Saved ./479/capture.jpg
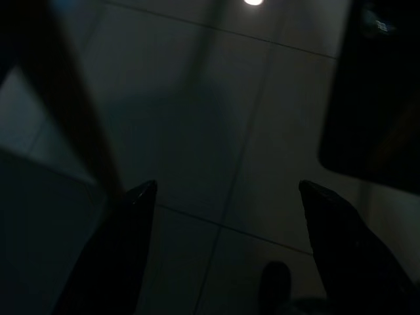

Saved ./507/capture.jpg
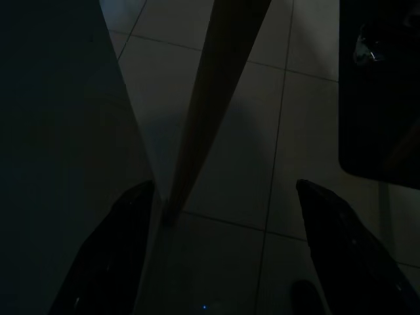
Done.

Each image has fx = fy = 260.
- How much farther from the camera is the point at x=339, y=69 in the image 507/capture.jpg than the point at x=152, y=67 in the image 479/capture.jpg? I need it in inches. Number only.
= 5
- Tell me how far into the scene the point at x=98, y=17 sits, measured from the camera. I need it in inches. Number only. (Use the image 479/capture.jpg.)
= 33
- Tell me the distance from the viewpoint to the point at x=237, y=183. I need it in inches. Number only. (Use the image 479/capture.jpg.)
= 27
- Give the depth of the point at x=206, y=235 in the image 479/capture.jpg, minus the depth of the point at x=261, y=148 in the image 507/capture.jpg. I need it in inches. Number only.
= -6
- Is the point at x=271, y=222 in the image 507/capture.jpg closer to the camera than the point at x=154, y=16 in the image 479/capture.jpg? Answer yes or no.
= yes
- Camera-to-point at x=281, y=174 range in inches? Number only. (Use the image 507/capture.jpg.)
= 31
